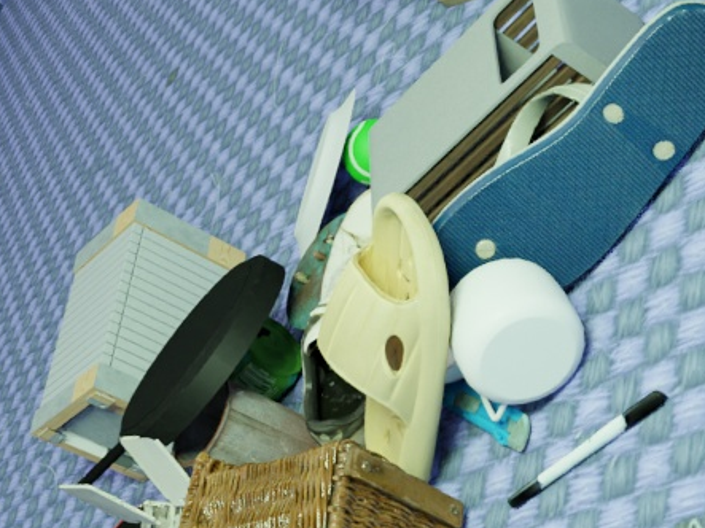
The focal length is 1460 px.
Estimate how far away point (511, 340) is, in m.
1.037
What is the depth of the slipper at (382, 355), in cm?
110.4
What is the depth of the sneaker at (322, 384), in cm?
122.5
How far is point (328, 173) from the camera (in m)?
1.462
